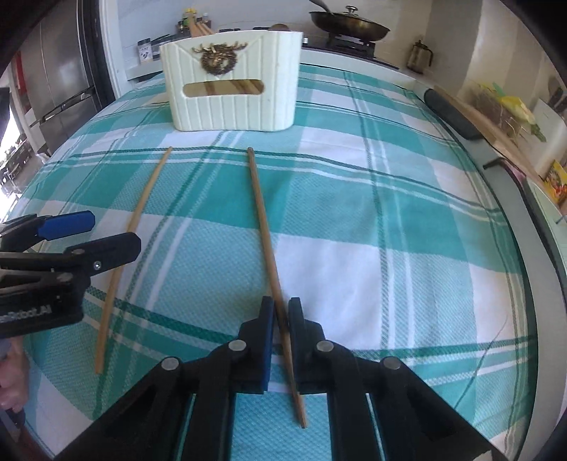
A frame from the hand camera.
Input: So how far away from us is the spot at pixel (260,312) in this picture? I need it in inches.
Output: Approximately 4.0 inches.
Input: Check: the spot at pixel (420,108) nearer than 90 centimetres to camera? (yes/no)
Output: yes
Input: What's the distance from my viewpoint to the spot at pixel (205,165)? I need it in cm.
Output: Estimated at 19.3 centimetres.
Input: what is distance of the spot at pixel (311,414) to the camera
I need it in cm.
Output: Depth: 9.2 centimetres.
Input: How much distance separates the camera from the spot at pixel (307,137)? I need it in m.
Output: Depth: 0.229 metres.
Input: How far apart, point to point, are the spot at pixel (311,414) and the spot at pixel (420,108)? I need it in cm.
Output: Looks like 59.2 centimetres.
